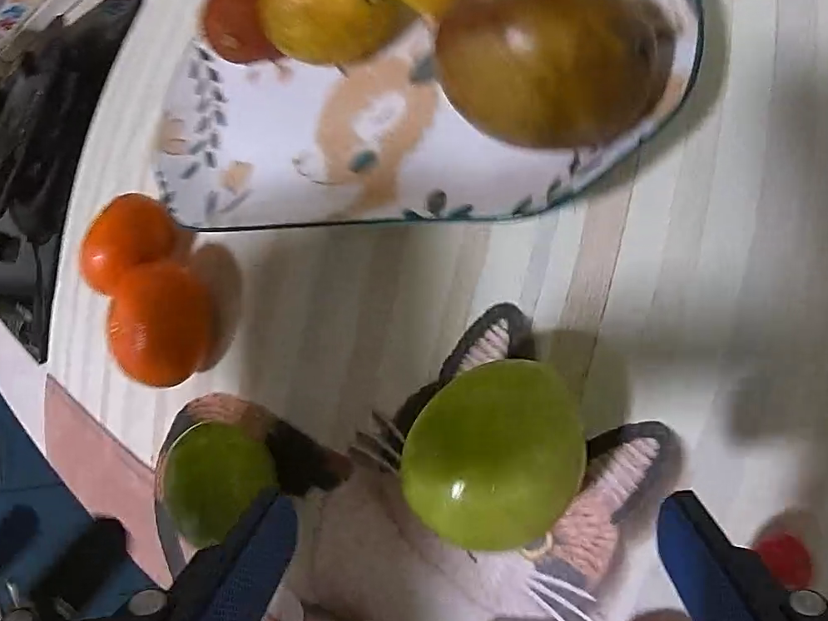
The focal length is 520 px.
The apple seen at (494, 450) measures 0.058 m across.
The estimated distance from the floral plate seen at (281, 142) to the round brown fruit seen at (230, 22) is 0.068 m.
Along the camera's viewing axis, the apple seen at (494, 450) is 0.139 m out.
